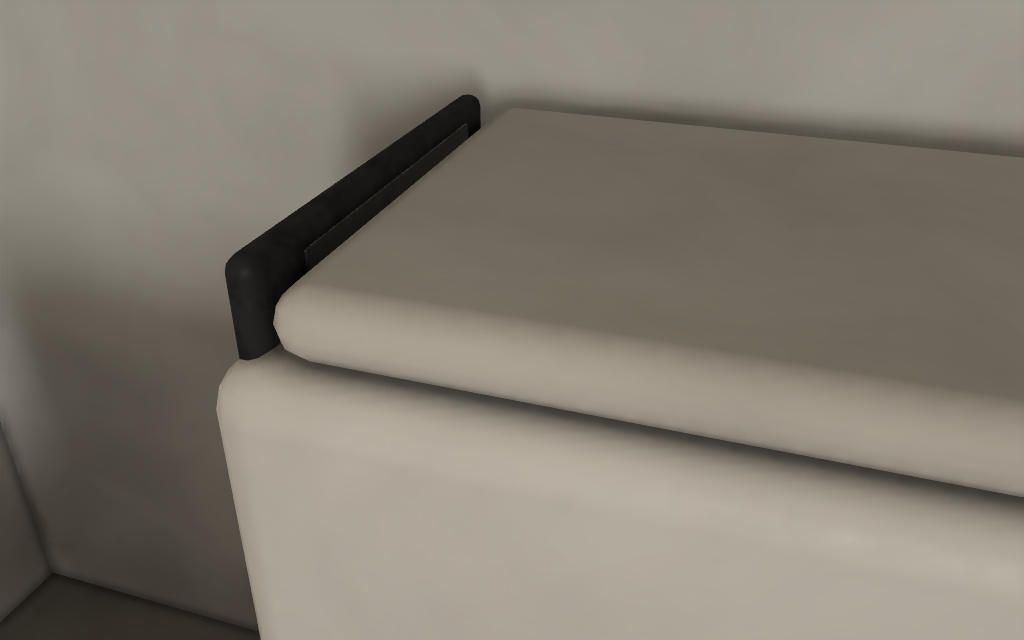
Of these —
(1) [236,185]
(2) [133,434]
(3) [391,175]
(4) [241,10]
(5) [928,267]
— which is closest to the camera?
(5) [928,267]

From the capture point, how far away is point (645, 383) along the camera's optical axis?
0.69 meters

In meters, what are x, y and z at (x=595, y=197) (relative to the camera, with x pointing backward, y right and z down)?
(-0.984, 0.097, -0.142)

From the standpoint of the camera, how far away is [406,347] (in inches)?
29.19

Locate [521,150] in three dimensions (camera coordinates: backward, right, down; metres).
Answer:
(-1.131, 0.013, -0.226)

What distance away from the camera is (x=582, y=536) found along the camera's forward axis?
2.422 ft

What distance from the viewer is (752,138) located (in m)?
1.19

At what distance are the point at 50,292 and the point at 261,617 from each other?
1506mm

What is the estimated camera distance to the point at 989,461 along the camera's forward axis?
624 mm

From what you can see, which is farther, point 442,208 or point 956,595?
point 442,208

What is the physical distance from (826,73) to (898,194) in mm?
414

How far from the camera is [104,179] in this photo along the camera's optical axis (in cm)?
188.9

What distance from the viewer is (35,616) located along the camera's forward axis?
2.56m

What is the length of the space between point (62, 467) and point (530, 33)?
1.89 metres

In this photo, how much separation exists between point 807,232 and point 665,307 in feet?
0.81

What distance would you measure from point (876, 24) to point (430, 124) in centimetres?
70.0

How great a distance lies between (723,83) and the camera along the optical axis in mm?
1393

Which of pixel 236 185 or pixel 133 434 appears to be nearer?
pixel 236 185

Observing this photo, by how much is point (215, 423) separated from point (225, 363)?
0.20 m

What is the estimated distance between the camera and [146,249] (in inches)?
76.71

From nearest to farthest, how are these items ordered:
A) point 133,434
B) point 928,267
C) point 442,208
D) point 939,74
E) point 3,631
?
1. point 928,267
2. point 442,208
3. point 939,74
4. point 133,434
5. point 3,631

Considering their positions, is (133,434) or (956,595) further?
(133,434)

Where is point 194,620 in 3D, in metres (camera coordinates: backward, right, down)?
(-2.559, -0.959, 0.908)
